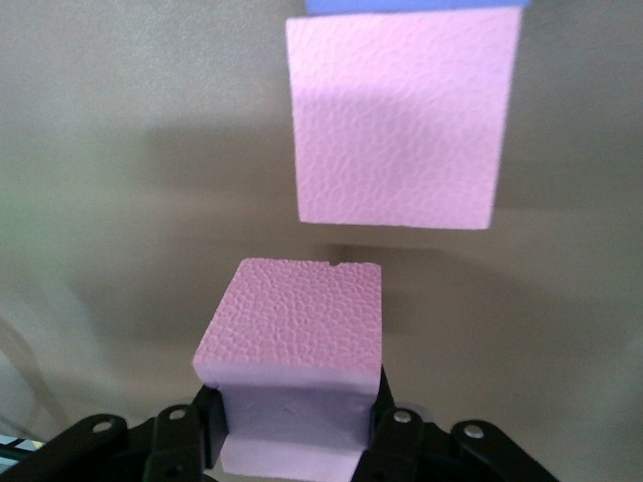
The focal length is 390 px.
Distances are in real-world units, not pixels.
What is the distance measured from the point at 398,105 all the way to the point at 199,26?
0.361ft

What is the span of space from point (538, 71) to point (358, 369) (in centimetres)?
13.6

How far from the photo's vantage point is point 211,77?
0.180 m

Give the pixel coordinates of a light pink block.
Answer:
(294, 351)

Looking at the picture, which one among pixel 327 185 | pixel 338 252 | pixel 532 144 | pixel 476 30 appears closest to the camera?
pixel 476 30

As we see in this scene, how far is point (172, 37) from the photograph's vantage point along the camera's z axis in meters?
0.174

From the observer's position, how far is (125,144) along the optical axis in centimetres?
20.6

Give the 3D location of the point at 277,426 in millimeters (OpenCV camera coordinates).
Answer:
(-15, 60, 128)

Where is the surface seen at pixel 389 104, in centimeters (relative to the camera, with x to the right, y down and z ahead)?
(1.9, -4.1, 11.4)

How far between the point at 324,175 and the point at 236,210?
3.93 inches

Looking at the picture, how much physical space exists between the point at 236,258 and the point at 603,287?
0.651 feet

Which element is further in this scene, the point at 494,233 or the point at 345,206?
the point at 494,233

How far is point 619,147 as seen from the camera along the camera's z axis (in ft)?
0.535

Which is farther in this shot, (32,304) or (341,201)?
(32,304)

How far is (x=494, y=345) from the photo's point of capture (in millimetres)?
229

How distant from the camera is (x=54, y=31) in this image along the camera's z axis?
0.183m

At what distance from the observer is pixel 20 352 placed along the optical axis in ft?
1.086

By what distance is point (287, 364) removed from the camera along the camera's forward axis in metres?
0.117
